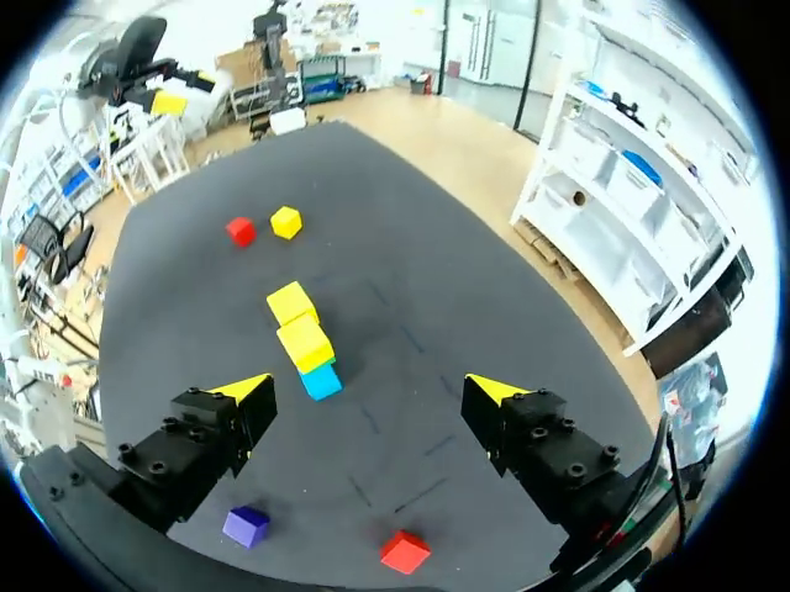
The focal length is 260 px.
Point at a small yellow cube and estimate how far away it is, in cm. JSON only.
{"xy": [289, 302], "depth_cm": 19.7}
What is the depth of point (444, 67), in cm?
283.5
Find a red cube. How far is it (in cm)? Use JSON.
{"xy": [240, 228], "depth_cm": 33.6}
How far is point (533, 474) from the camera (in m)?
0.047
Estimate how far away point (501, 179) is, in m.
1.831
